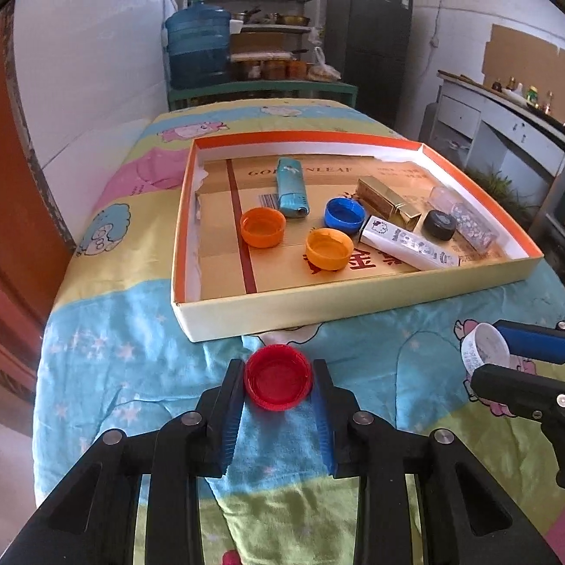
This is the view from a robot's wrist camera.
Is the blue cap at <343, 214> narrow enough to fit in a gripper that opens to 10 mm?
No.
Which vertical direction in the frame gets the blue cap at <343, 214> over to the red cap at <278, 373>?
Down.
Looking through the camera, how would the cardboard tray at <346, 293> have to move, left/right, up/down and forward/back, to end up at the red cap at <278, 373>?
Left by 32 mm, down by 38 mm and back by 1 mm.
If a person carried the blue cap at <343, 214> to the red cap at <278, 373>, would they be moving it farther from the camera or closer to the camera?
Closer.
